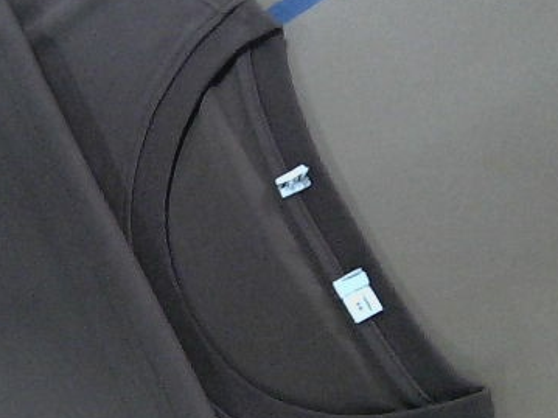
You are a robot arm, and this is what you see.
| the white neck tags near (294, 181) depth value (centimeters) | 29.9 |
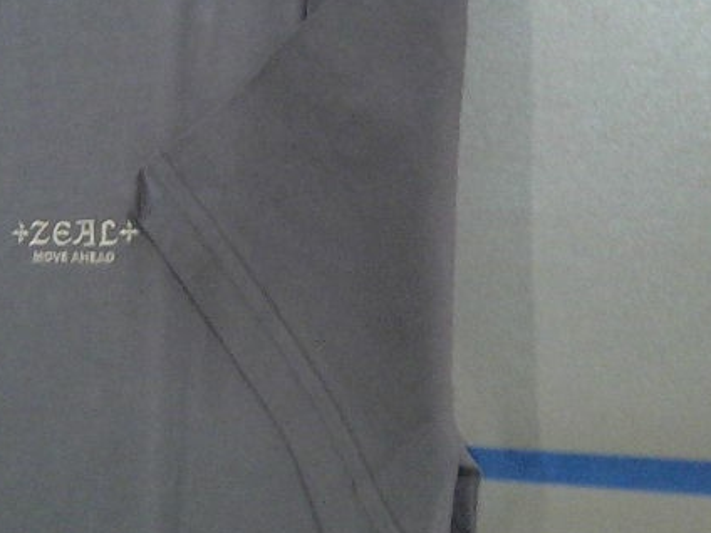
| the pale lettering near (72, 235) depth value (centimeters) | 28.9 |
